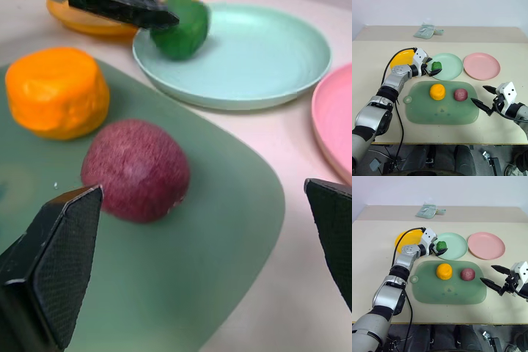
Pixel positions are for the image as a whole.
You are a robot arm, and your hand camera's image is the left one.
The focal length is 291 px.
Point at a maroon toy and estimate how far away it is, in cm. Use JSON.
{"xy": [137, 170], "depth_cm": 14.9}
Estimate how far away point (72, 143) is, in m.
0.227
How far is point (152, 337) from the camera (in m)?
0.143
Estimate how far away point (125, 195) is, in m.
0.151
